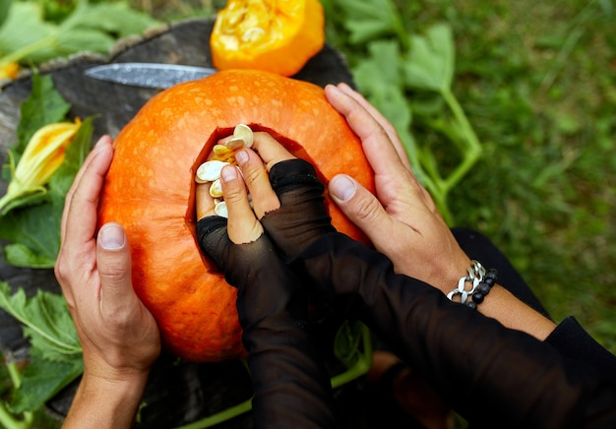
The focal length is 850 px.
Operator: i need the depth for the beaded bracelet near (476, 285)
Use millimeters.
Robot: 831 mm.
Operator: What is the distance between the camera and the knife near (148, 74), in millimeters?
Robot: 1023 mm.
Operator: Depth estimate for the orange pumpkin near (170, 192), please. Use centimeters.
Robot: 79.2 cm.
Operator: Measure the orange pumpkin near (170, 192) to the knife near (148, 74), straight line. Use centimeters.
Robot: 28.2 cm.
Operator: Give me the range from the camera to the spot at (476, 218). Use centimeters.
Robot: 130.8 cm.
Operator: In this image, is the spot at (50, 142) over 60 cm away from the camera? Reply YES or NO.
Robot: YES.
